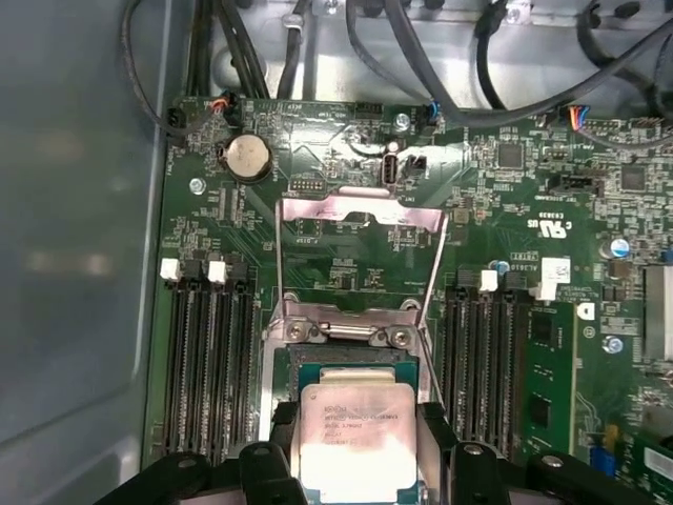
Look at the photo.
Query: how wide is the coin battery, more than 3.4 cm?
Result: no
Query: depth of the coin battery
(Unit: centimeters) No need to be exact.
Result: 19 cm
Query: How far does the camera sit from the cpu cover? (Unit: centimeters) No need to be exact.
Result: 15 cm
